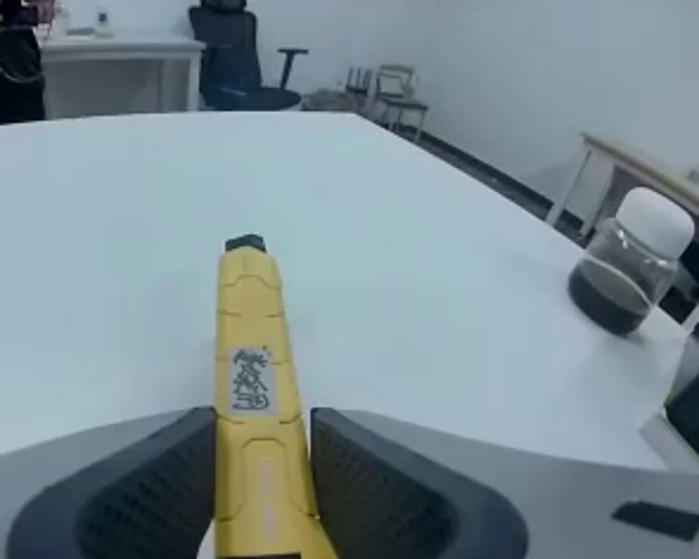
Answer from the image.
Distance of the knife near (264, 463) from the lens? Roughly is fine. About 10 cm.
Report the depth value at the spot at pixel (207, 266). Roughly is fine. About 22 cm.
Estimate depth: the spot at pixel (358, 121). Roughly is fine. About 61 cm.
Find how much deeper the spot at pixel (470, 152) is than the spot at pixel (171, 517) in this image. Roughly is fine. About 311 cm.
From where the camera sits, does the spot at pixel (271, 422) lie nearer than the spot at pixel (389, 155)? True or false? True.
